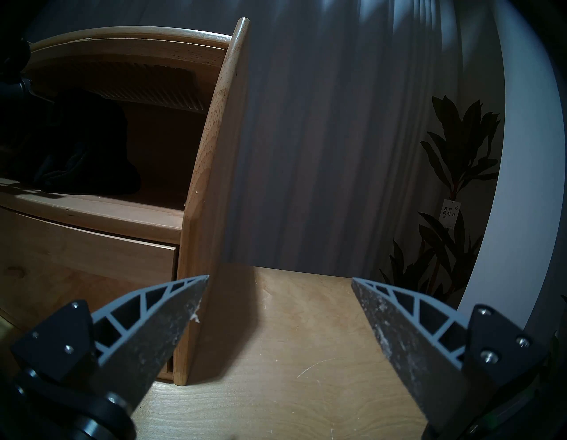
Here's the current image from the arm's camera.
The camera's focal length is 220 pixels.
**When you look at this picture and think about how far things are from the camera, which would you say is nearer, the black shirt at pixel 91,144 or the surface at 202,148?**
the surface at 202,148

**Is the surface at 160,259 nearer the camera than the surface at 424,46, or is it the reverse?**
The surface at 160,259 is nearer.

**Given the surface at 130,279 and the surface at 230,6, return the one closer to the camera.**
Should be the surface at 130,279.

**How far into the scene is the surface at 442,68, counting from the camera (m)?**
Roughly 1.099 m.

